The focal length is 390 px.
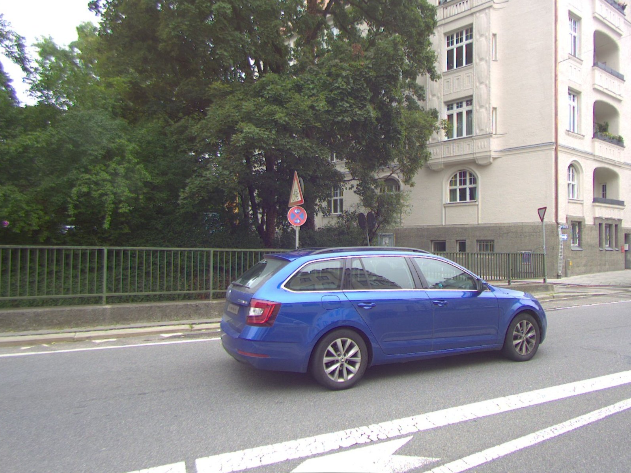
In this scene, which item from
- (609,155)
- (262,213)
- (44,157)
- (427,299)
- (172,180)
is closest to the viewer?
(427,299)

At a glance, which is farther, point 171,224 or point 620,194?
point 620,194

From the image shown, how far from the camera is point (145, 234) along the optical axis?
12938 millimetres

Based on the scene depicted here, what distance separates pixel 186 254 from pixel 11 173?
567 centimetres

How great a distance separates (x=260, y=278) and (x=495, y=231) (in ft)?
66.3

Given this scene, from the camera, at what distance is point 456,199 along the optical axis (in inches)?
896

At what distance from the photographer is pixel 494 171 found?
2130 cm

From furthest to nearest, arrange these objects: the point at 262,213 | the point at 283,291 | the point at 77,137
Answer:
1. the point at 262,213
2. the point at 77,137
3. the point at 283,291

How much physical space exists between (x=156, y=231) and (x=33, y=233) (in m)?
3.40

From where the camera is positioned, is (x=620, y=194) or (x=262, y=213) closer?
(x=262, y=213)

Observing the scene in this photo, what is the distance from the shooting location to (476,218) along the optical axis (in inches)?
862

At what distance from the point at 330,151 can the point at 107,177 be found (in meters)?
6.23

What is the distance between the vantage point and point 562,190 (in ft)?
66.0

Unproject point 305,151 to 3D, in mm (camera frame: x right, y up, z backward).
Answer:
(-234, 2066, -9884)

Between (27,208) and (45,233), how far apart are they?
3.70 feet

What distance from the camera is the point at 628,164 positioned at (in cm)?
2435

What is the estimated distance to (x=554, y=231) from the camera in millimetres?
19528

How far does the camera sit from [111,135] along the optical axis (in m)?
11.4

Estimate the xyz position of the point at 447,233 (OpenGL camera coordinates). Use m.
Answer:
(7.93, 0.20, -22.95)

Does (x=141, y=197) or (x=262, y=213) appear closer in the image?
(x=141, y=197)

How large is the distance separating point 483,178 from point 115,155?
60.0ft

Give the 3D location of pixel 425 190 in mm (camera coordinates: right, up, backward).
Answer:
(6902, 2743, -24021)

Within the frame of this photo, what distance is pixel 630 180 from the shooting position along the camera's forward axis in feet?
80.8
